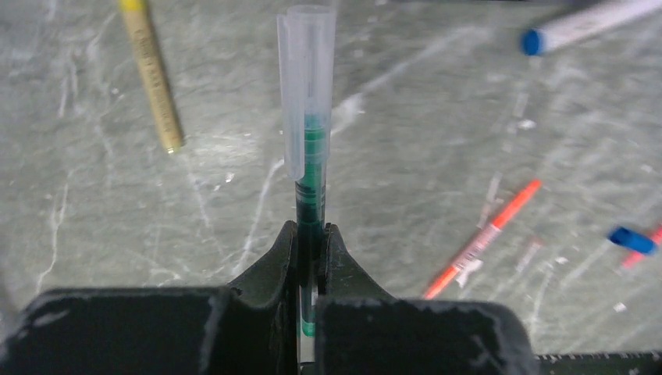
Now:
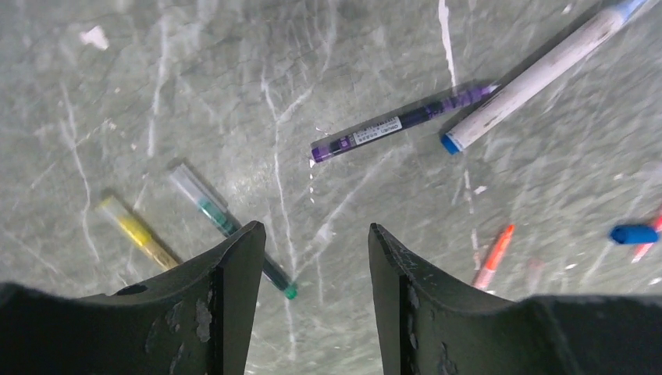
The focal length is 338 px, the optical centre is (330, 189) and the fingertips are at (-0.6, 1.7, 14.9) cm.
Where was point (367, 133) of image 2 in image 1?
out of view
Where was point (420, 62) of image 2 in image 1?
out of view
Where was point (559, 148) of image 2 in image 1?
[616, 107]
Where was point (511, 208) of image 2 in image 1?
[543, 163]
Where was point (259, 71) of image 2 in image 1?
out of view
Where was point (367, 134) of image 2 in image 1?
out of view
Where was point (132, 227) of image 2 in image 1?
out of view
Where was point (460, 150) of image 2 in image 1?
[541, 51]
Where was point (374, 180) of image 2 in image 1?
[432, 59]
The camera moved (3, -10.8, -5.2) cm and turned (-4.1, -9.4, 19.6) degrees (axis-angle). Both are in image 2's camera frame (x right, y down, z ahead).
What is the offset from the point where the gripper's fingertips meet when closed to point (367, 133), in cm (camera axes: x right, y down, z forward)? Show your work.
In image 1: out of view, so can't triangulate
Depth by eye ≈ 20.9 cm
Right of the camera = (x - centre x) * depth / focal length = (367 - 330) * 20.9 / 338 = 2.3 cm
Down from the camera = (y - centre y) * depth / focal length = (133 - 189) * 20.9 / 338 = -3.5 cm
From the fingertips = (right, down, depth) - fingertips = (2.3, -3.5, 20.9) - (-0.6, 1.7, 14.9) = (2.9, -5.2, 6.0) cm
Would closing now pinch that exact spot? no
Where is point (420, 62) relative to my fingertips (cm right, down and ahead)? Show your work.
In image 1: out of view, so can't triangulate
Depth by eye ≈ 19.8 cm
Right of the camera = (x - centre x) * depth / focal length = (420 - 330) * 19.8 / 338 = 5.3 cm
Down from the camera = (y - centre y) * depth / focal length = (62 - 189) * 19.8 / 338 = -7.4 cm
From the fingertips = (right, down, depth) - fingertips = (5.3, -7.4, 19.8) - (-0.6, 1.7, 14.9) = (5.9, -9.1, 4.9) cm
Would closing now pinch that exact spot? no
